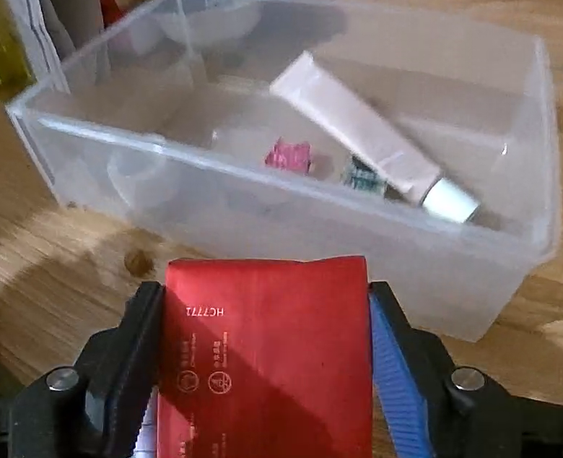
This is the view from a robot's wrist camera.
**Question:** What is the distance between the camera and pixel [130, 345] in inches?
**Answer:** ~3.5 in

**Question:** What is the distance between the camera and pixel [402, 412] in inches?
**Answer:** ~3.2 in

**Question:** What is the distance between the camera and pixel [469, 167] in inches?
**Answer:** ~9.8 in

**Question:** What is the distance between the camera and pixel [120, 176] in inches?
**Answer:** ~8.0 in

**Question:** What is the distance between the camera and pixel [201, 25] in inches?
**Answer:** ~11.9 in

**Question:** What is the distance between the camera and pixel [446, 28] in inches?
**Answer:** ~9.0 in

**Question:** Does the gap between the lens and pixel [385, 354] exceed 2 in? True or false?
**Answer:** true

